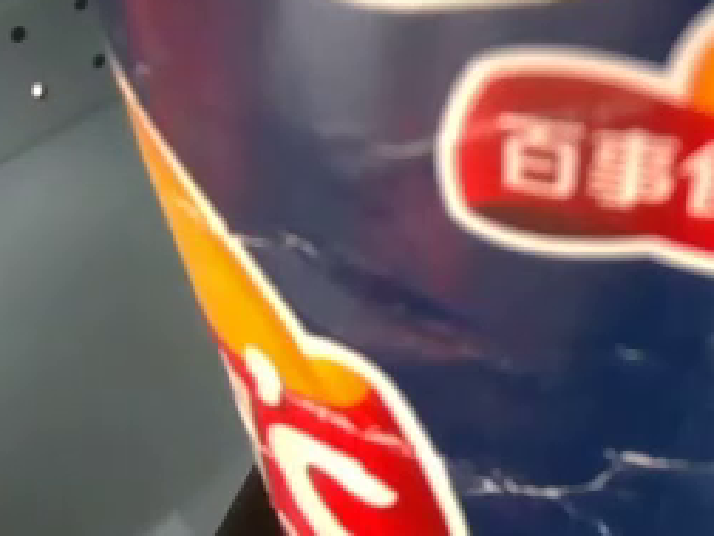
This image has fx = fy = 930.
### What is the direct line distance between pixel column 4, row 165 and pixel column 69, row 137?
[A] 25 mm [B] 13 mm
A

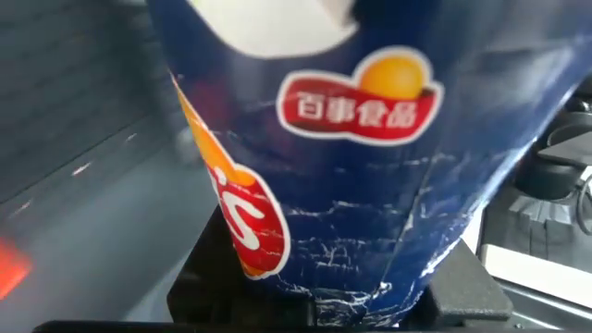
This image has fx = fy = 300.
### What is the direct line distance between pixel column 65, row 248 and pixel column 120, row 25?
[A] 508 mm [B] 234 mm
B

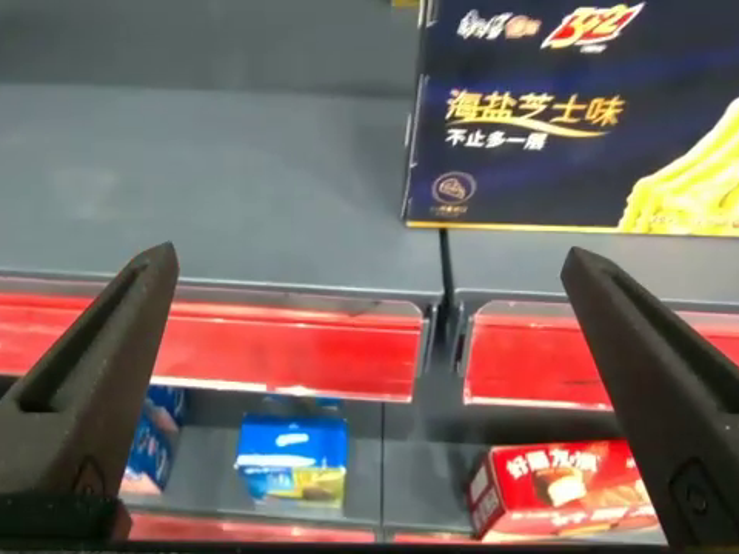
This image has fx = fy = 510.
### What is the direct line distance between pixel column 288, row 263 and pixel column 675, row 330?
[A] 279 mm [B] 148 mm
B

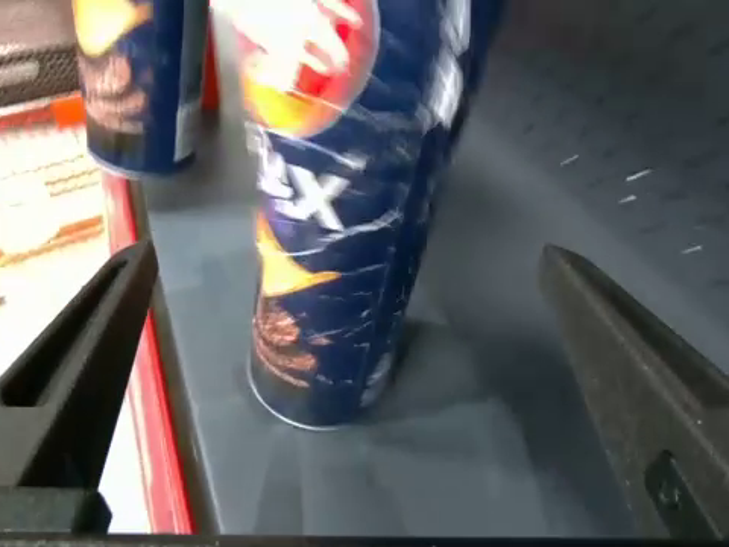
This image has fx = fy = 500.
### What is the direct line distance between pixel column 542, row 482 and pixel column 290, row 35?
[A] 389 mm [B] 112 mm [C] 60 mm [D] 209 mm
D

